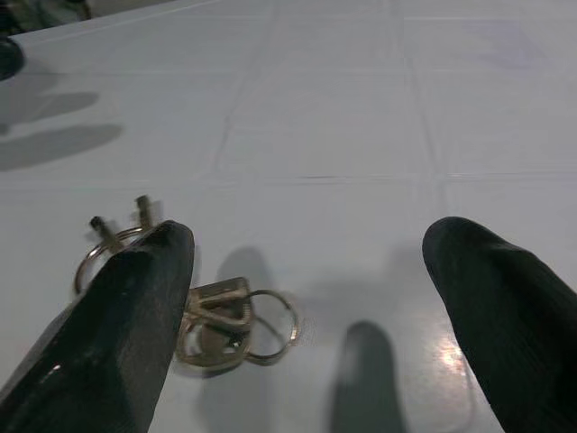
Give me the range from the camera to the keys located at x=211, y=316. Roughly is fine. Approximately 11 cm
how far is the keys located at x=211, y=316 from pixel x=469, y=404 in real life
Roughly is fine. Approximately 8 cm
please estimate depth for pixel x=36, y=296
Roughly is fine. Approximately 12 cm
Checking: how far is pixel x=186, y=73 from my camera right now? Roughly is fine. Approximately 23 cm
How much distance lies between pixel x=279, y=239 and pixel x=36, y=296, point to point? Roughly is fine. Approximately 8 cm
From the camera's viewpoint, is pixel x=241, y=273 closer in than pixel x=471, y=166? Yes
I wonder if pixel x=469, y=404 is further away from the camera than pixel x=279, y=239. No
